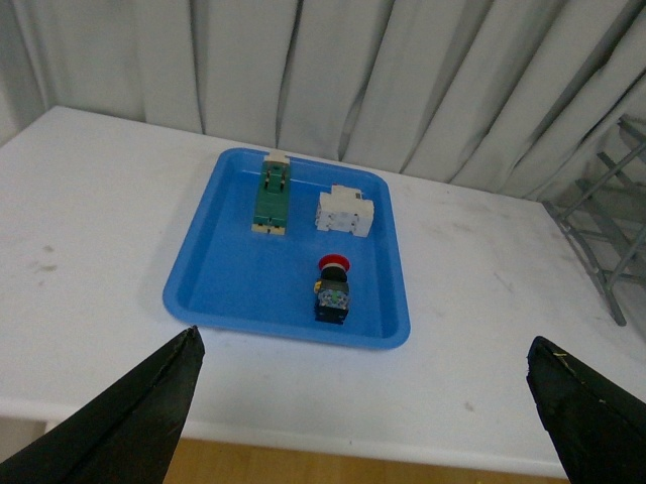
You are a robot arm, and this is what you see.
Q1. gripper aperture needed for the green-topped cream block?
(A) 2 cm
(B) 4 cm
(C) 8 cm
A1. (B)

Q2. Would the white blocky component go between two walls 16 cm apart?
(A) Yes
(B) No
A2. (A)

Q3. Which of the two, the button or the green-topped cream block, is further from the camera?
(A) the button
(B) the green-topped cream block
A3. (B)

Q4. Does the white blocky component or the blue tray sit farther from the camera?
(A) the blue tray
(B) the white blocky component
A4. (B)

